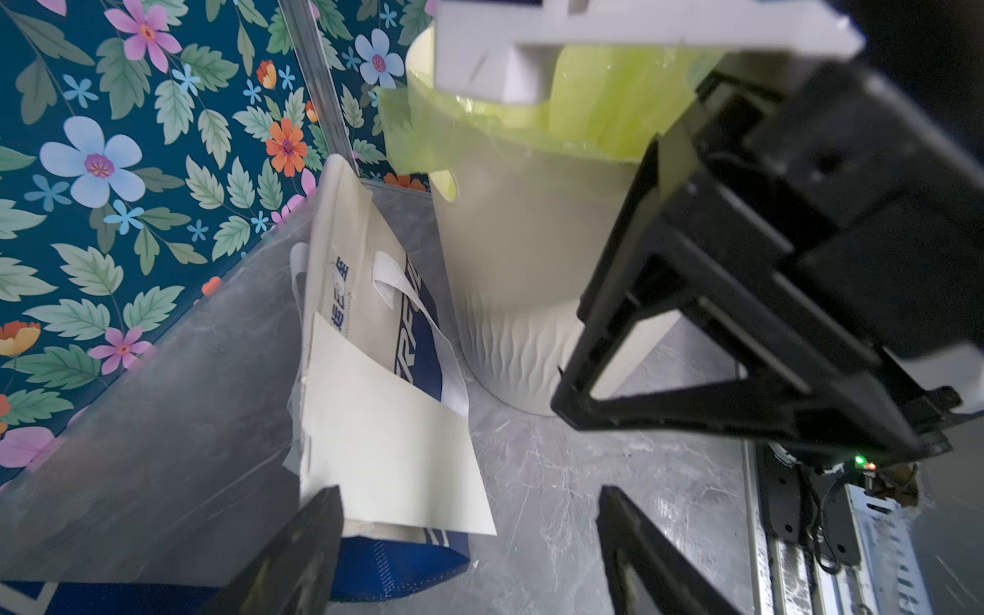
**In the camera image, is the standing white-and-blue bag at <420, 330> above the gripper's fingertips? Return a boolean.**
True

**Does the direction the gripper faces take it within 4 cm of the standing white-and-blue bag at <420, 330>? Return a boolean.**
False

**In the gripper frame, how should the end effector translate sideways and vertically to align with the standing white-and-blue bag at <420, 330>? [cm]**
Left by 4.2 cm; down by 4.4 cm

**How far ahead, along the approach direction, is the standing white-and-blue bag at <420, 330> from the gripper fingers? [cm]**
About 16.7 cm

